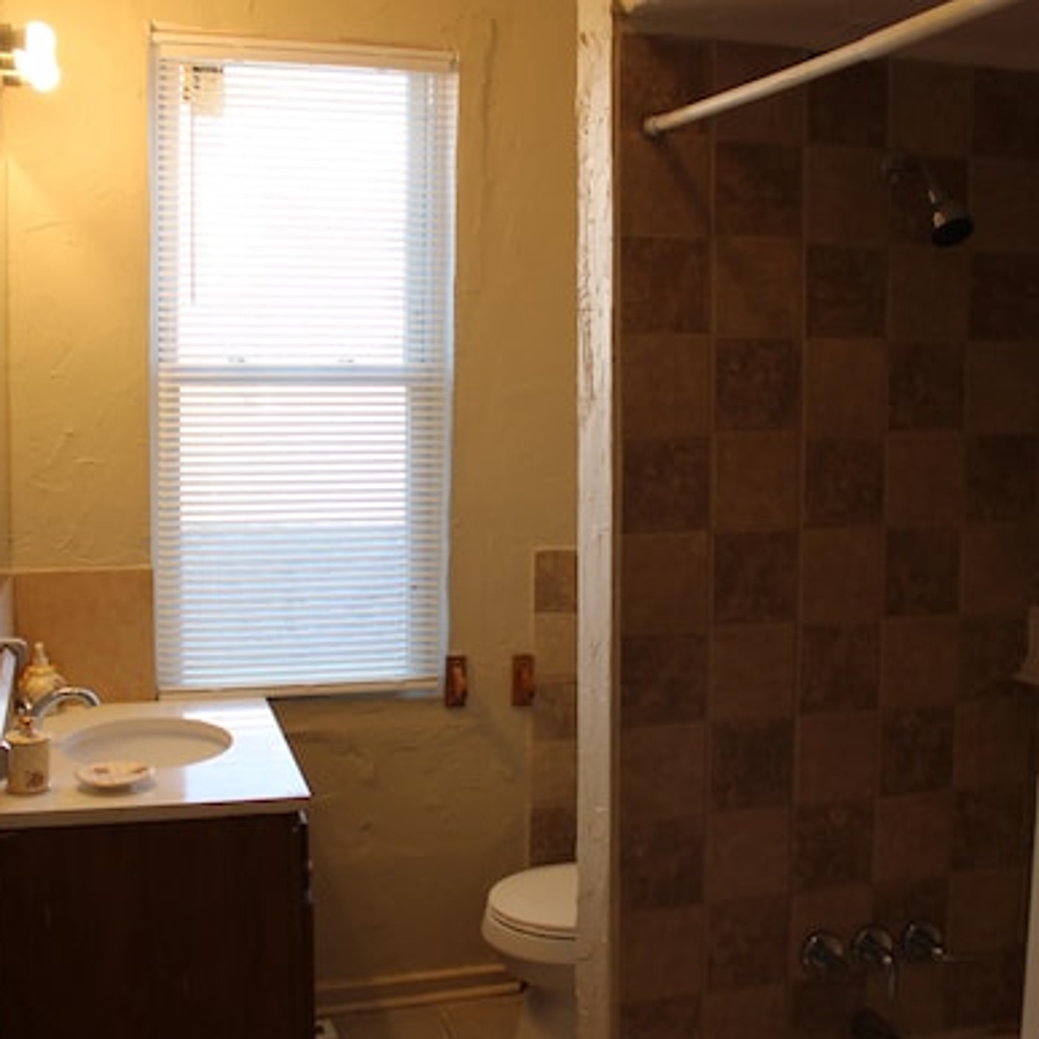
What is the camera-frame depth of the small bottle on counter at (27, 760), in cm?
237.5
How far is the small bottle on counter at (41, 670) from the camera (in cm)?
288.7
